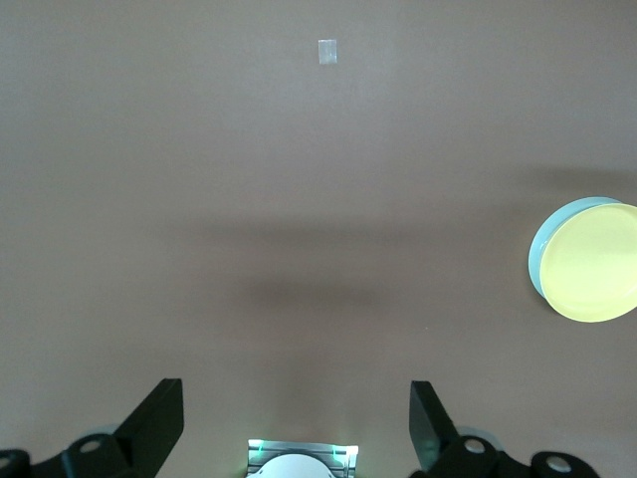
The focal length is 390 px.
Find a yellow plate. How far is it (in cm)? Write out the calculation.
Position in the image: (589, 258)
Edge pixels: (588, 209), (588, 322)
Apparent size = 322 − 209 = 113 px
True size ≈ 17.9 cm
Depth = focal length × true size / apparent size = 390 × 17.9 / 113 = 61.8 cm
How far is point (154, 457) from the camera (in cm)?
12.6
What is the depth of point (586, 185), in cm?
56.6
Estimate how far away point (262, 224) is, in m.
0.575
